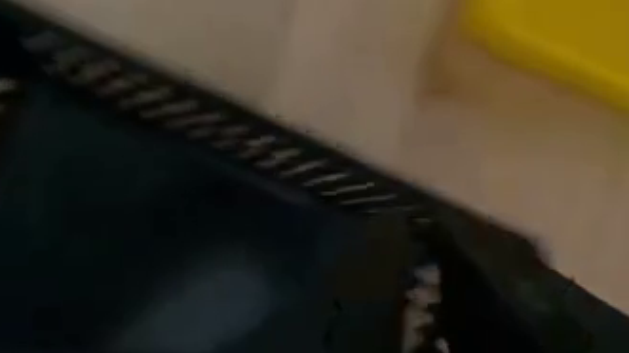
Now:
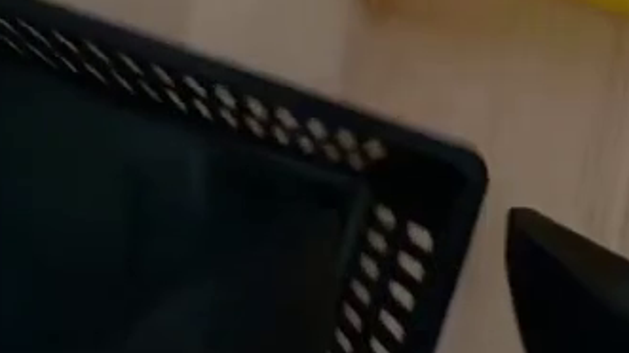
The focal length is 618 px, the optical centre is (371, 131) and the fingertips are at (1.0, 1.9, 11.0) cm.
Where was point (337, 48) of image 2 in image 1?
[398, 118]
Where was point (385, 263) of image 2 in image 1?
[436, 316]
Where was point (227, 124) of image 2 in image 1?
[320, 192]
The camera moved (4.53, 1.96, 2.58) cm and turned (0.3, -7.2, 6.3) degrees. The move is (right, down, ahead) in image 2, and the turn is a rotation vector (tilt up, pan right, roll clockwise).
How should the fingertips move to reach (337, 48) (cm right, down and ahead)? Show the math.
Same point in image 1: (398, 118)
Lens distortion: small
Corrected for the turn = (398, 118) rotated by (-0.3, 7.2, -6.3) degrees = (475, 114)
Shift in x = 475 − 337 = 138 px
Pixels from centre = 475 − 371 = 104 px
Depth = (focal length × move right − pixels from centre × move ahead) / shift = (618 × 4.53 − 104 × 2.58) / 138 = (2799.54 − 268.32) / 138 = 2531.22 / 138 = 18.3 cm
Right of the camera = (x − centre x) × depth / focal length = (337 − 371) × 18.3 / 618 = -1.0 cm
Down from the camera = (y − centre y) × depth / focal length = (48 − 131) × 18.3 / 618 = -2.5 cm
From the fingertips = (right, down, depth) − fingertips = (-1.0, -2.5, 18.3) − (1.0, 1.9, 11.0) = (-2.0, -4.4, 7.3) cm
Between the fingers? no
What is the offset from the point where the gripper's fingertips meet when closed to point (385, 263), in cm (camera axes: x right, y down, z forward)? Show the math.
Same point in image 1: (436, 316)
Lens distortion: small
Corrected for the turn = (436, 316) rotated by (-0.3, 7.2, -6.3) degrees = (537, 311)
Shift in x = 537 − 385 = 152 px
Pixels from centre = 537 − 371 = 166 px
Depth = (focal length × move right − pixels from centre × move ahead) / shift = (618 × 4.53 − 166 × 2.58) / 152 = (2799.54 − 428.28) / 152 = 2371.26 / 152 = 15.6 cm
Right of the camera = (x − centre x) × depth / focal length = (385 − 371) × 15.6 / 618 = 0.4 cm
Down from the camera = (y − centre y) × depth / focal length = (263 − 131) × 15.6 / 618 = 3.3 cm
From the fingertips = (right, down, depth) − fingertips = (0.4, 3.3, 15.6) − (1.0, 1.9, 11.0) = (-0.6, 1.4, 4.6) cm
Between the fingers? no
